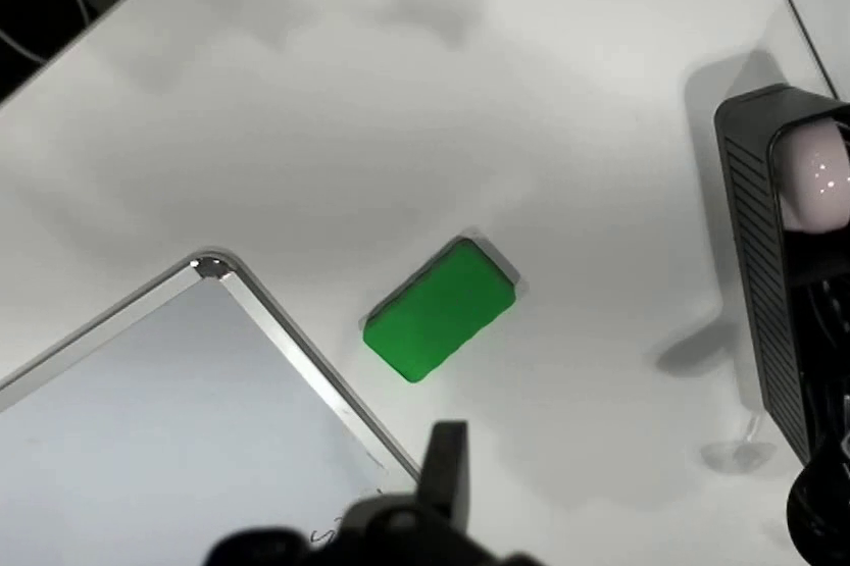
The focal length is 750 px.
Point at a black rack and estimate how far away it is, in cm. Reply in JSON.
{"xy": [757, 276], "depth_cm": 50.2}
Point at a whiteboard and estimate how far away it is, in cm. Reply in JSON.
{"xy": [145, 433], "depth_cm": 56.0}
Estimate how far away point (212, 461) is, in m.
0.577
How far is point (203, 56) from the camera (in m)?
0.458
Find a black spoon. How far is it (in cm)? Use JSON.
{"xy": [838, 519], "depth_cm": 40.8}
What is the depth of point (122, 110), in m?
0.466
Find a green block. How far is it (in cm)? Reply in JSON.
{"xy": [440, 309], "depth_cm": 52.7}
